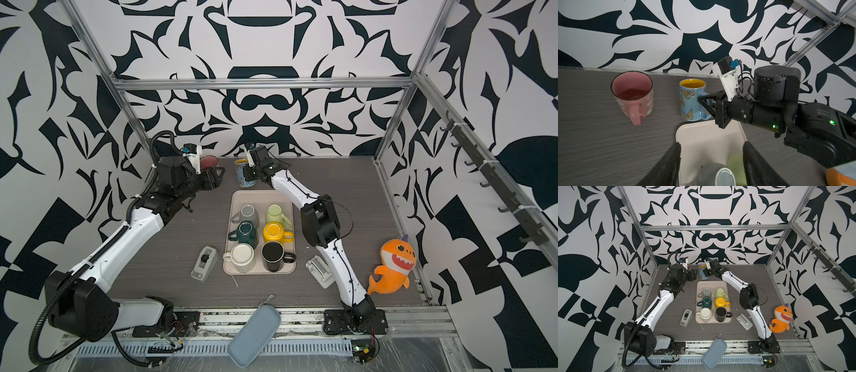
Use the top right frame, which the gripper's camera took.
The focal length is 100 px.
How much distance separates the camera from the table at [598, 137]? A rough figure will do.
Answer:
About 271 mm from the camera.
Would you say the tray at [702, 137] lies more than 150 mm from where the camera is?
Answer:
yep
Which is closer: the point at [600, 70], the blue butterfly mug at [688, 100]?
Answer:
That would be the blue butterfly mug at [688, 100].
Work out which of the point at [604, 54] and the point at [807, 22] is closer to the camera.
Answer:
The point at [604, 54], it seems.
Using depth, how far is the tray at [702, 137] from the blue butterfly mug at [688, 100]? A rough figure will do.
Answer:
Around 154 mm, point to point.
